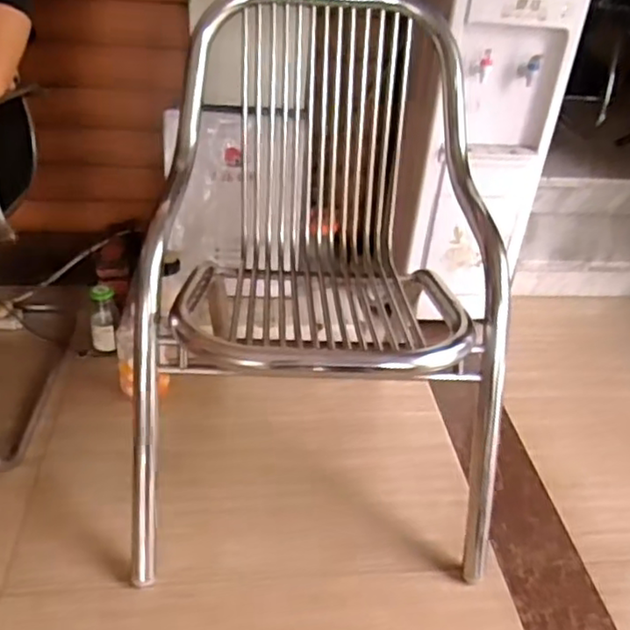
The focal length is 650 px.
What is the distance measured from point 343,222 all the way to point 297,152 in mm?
157

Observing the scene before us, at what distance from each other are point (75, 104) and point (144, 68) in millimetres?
189

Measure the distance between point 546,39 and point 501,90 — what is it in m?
0.127

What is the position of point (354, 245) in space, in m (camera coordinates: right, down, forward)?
(0.075, -0.133, 1.239)

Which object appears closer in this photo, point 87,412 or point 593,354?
point 87,412

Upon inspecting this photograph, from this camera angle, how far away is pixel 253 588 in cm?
103.8

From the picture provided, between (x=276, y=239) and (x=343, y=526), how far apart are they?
53.9cm

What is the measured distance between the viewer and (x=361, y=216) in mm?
1238

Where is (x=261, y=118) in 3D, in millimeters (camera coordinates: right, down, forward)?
(-100, -363, 1198)

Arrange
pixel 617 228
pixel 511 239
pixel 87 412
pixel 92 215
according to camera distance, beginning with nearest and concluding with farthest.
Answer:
1. pixel 87 412
2. pixel 511 239
3. pixel 92 215
4. pixel 617 228

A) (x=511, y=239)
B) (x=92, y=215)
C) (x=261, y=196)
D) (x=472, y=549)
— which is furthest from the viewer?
(x=92, y=215)

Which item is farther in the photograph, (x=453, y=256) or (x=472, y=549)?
(x=453, y=256)

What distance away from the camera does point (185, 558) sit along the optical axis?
1070 mm

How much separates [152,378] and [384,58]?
2.302 ft

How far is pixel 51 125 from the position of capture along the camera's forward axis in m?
1.583

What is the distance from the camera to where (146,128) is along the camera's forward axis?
1668 millimetres

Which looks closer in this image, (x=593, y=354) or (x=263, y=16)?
(x=263, y=16)

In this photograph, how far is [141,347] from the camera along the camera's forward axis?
94.8 centimetres

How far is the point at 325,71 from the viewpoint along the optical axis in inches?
46.70

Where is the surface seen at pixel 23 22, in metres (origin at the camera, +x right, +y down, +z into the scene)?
(-0.453, -0.454, 1.007)

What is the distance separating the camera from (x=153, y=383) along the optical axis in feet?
3.155

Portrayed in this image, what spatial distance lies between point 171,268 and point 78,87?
49.3cm

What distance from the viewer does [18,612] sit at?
0.984 m
